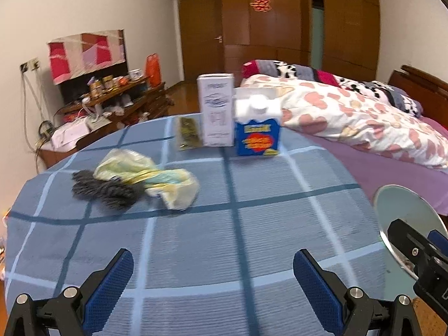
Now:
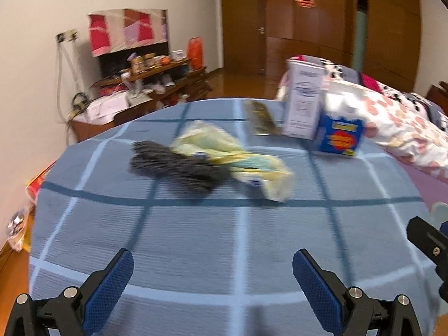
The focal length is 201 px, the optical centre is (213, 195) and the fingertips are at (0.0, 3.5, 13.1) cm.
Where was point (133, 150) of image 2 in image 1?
[73, 179]
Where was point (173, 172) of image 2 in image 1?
[99, 194]
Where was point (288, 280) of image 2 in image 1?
[182, 276]
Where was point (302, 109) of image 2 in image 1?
[217, 119]
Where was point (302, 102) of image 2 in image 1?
[215, 113]
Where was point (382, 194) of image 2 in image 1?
[302, 187]
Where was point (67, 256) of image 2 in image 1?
[30, 267]
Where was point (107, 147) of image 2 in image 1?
[56, 178]
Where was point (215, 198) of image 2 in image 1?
[131, 213]
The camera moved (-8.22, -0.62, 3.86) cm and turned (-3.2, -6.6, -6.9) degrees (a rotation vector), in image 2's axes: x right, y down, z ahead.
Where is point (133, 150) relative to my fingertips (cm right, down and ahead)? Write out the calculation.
Same point in image 1: (73, 179)
Lens distortion: too large to triangulate
Depth by eye ≈ 24.8 cm
Right of the camera ≈ -10.6 cm
Down from the camera ≈ -6.0 cm
Offset = (right, down, depth) - fingertips = (-10.6, -6.0, 24.8) - (0.0, 3.5, 13.1) = (-10.6, -9.5, 11.7) cm
Would closing now pinch that exact spot? no
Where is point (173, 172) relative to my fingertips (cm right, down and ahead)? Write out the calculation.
Same point in image 1: (99, 194)
Lens distortion: too large to triangulate
Depth by eye ≈ 22.6 cm
Right of the camera = (x - centre x) · depth / focal length = (173 - 213) · 22.6 / 201 = -4.5 cm
Down from the camera = (y - centre y) · depth / focal length = (172 - 195) · 22.6 / 201 = -2.6 cm
Offset = (right, down, depth) - fingertips = (-4.5, -2.6, 22.6) - (0.0, 3.5, 13.1) = (-4.5, -6.1, 9.5) cm
Would closing now pinch that exact spot? no
